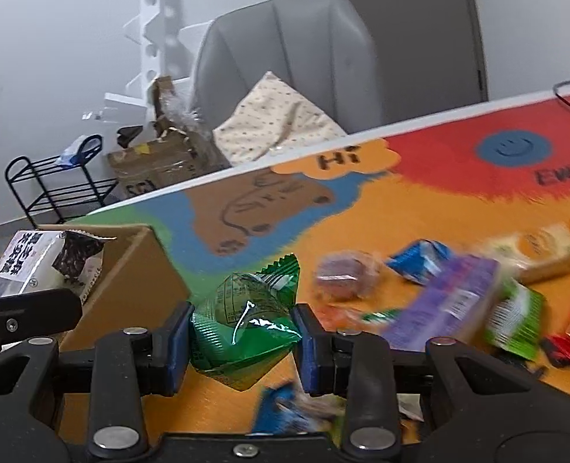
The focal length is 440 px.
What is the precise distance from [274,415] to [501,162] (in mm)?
364

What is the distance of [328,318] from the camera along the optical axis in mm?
309

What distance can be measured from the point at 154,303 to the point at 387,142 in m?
0.371

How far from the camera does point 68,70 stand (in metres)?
1.885

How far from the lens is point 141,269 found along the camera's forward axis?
1.017ft

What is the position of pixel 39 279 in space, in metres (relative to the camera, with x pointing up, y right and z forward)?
(-0.021, -0.101, 0.160)

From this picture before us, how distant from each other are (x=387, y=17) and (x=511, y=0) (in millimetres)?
608

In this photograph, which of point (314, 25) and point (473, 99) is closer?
point (314, 25)

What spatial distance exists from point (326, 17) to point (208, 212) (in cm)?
71.4

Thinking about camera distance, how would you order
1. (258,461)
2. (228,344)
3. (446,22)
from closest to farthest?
(258,461)
(228,344)
(446,22)

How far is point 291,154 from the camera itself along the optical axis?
0.602 meters

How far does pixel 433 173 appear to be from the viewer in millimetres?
464

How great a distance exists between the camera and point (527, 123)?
49.1cm

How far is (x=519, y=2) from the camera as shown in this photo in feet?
4.159

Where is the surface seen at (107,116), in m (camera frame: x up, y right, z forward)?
(0.486, -0.746, 1.696)

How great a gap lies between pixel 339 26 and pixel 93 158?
4.716ft

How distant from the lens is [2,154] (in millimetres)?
2166

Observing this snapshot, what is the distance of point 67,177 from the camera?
220.1cm

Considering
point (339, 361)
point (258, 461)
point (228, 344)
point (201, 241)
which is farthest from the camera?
point (201, 241)

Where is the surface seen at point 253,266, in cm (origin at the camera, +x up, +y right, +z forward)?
(-3.4, -3.0, 42.2)

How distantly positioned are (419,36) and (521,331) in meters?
1.898

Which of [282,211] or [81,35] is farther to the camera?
[81,35]

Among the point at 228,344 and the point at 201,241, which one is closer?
the point at 228,344
